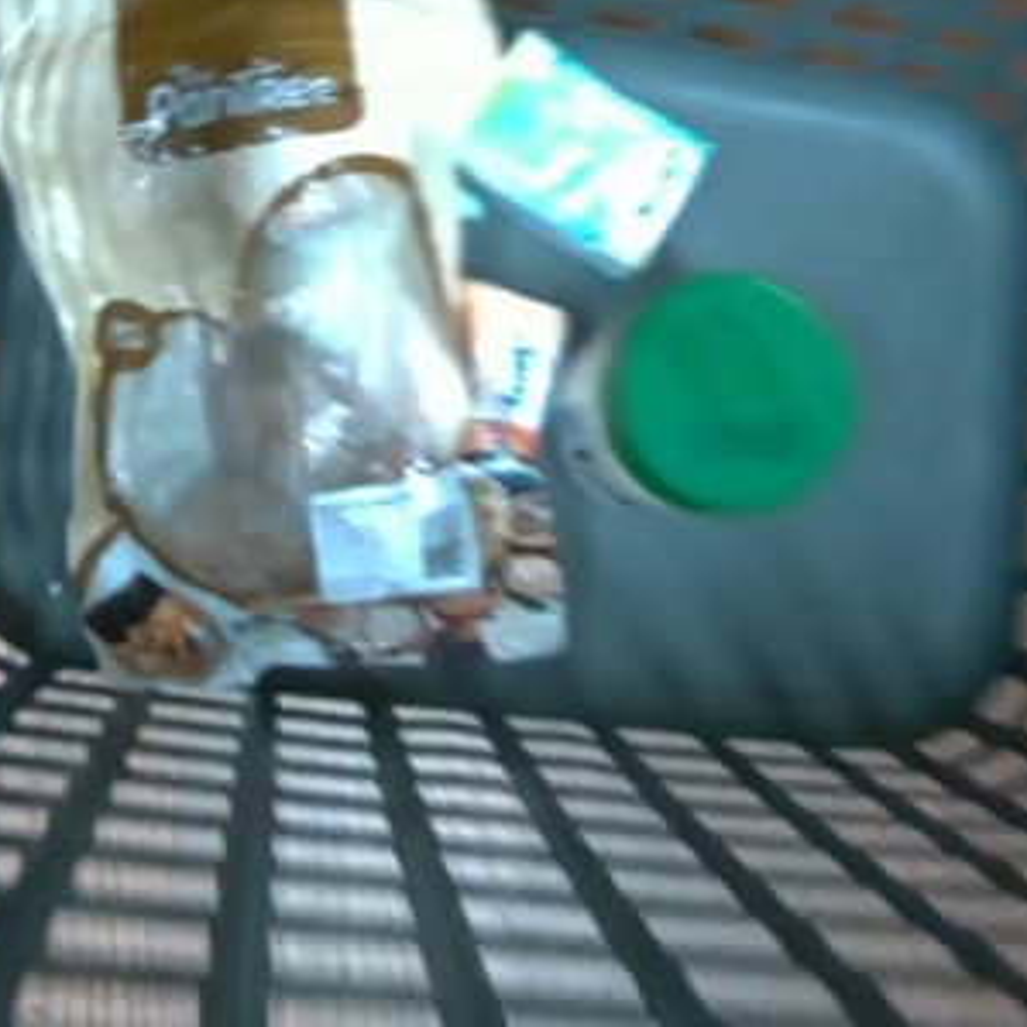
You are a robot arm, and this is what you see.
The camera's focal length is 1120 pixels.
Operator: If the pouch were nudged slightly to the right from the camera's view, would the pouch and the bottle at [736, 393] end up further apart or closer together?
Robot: closer together
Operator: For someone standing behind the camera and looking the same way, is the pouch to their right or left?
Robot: left
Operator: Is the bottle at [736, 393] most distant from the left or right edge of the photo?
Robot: left
